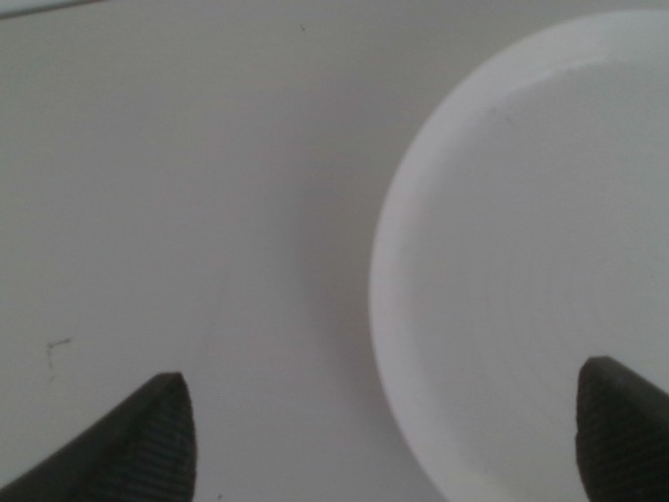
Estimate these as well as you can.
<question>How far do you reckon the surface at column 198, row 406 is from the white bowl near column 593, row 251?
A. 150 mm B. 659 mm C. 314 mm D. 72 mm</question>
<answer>A</answer>
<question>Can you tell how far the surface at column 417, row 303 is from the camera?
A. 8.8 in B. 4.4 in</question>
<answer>A</answer>
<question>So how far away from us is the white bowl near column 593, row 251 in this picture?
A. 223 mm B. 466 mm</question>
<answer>A</answer>
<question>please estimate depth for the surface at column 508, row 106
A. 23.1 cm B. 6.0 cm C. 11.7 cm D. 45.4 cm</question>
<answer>A</answer>
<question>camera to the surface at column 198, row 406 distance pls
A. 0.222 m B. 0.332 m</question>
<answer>A</answer>
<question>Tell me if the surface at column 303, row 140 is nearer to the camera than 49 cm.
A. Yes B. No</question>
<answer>A</answer>
